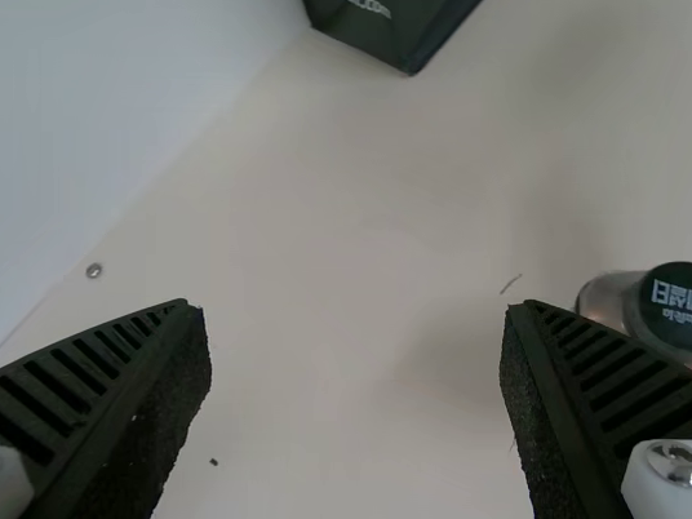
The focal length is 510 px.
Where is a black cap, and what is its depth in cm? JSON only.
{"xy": [688, 305], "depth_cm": 19.8}
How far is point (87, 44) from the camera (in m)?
0.356
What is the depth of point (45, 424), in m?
0.078
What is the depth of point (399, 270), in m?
0.400
